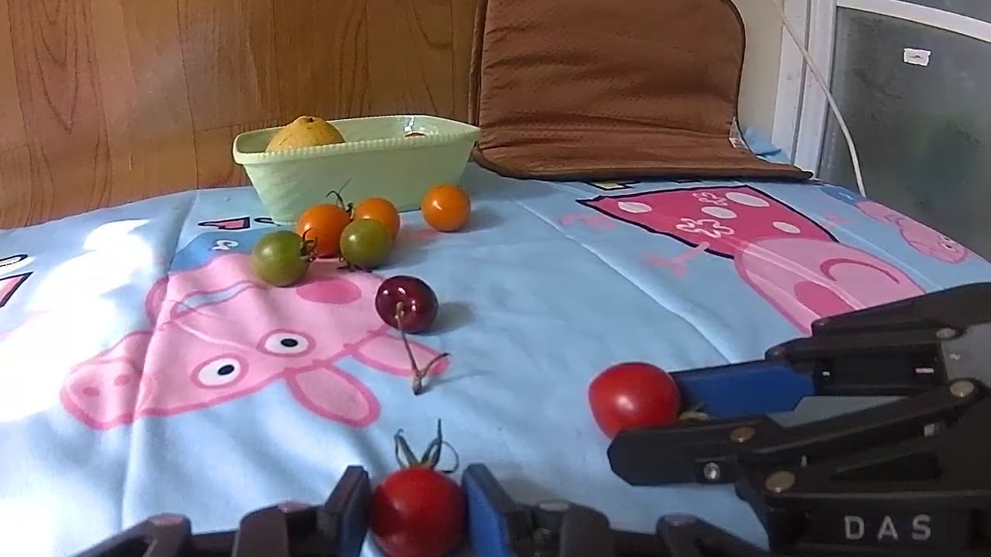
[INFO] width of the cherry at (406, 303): 1.1 inches
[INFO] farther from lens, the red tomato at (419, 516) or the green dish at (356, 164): the green dish
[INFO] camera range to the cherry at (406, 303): 9.4 inches
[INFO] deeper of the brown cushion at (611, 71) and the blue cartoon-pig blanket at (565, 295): the brown cushion
